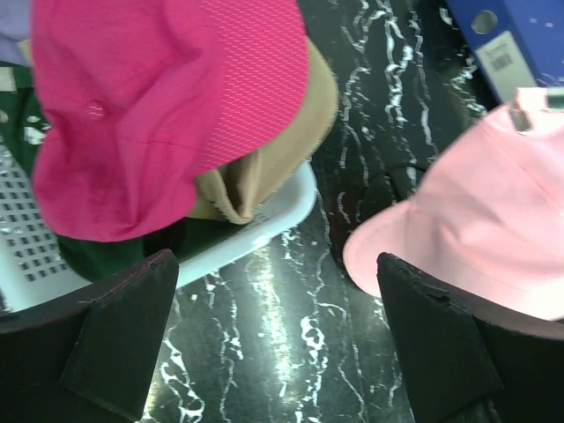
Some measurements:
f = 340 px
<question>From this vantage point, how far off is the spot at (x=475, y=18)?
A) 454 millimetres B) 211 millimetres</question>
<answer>A) 454 millimetres</answer>
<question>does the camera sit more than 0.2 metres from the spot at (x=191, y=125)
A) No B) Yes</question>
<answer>B) Yes</answer>
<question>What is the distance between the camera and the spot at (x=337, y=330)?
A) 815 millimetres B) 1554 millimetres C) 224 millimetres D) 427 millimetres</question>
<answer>D) 427 millimetres</answer>
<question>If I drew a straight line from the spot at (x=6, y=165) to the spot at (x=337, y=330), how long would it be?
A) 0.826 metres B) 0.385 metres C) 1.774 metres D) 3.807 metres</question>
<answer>B) 0.385 metres</answer>
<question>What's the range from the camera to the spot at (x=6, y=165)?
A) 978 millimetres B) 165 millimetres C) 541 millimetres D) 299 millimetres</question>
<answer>D) 299 millimetres</answer>
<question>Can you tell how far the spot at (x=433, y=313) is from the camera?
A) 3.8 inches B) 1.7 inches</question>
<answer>A) 3.8 inches</answer>
